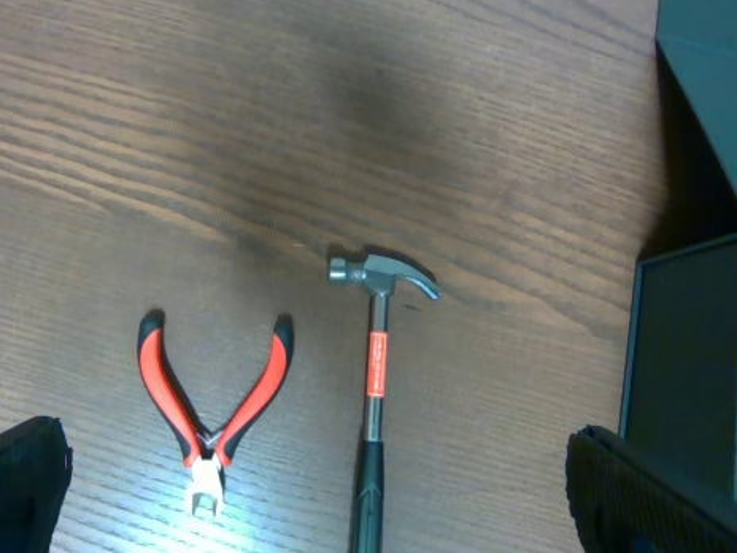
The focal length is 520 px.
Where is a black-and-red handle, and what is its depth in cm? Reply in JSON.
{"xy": [273, 377], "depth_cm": 28.2}
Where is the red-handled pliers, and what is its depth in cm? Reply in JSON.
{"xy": [207, 447], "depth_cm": 27.6}
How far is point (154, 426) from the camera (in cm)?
28.0
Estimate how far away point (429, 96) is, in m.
0.33
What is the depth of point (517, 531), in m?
0.29
